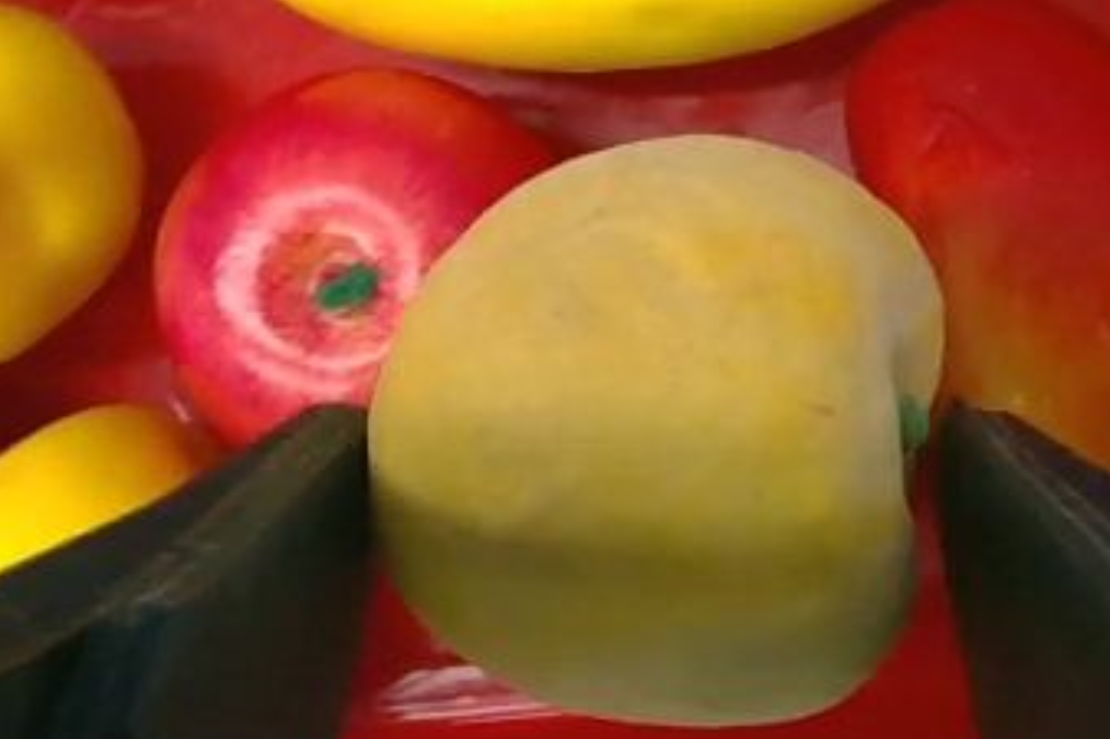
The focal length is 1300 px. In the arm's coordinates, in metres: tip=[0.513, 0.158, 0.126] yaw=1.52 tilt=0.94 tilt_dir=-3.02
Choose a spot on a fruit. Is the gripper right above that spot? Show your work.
Fruit: pixel (651, 408)
Spot straight below the gripper: (634, 418)
Gap right in the image ≈ 0.009 m
Gap up in the image ≈ 0.003 m
Image right, in the arm's axes = (cos(yaw), sin(yaw)) = (cos(1.52), sin(1.52)) = (0.051, 0.999)
Image up, in the arm's axes = (-sin(yaw), cos(yaw)) = (-0.999, 0.051)
Move = gap right × image right + gap up × image up = 0.009 × (0.051, 0.999) + 0.003 × (-0.999, 0.051) = (-0.003, 0.009) m
Target = tip + move = (0.513, 0.158) + (-0.003, 0.009) = (0.510, 0.167) m
Length of the move = √((-0.003)² + 0.009²) = 0.009 m
Lined up (within 0.02 m)? 0.009 < 0.02, so yes
